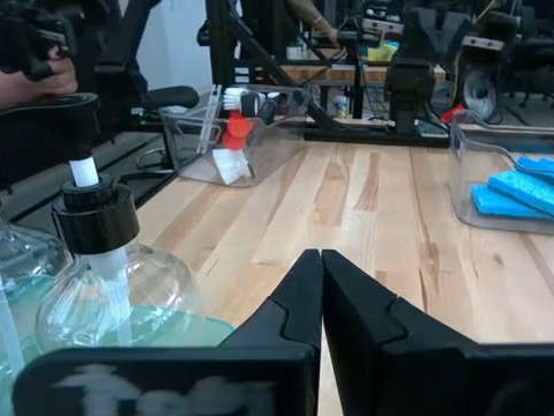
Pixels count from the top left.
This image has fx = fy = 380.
**Compute the depth of the spot at pixel <277, 125> in camera coordinates. In mm, please.**
That's 628 mm.

**Estimate depth: the spot at pixel <428, 72>. In mm, please.**
Approximately 645 mm.

**What's the camera's distance to the spot at pixel <203, 127>? In mm, please.**
Depth: 568 mm.

**What is the distance between the camera and the spot at pixel <394, 134>? In mm, please.**
Its depth is about 727 mm.

**What's the depth to the spot at pixel <207, 130>? In mm, please.**
I'd estimate 565 mm.

**I'd like the distance from the camera to the spot at pixel <237, 188>. In mm, please.**
566 mm.

**Let me check the distance from the spot at pixel <207, 130> to the spot at pixel <394, 134>. In mm, please.**
About 372 mm.

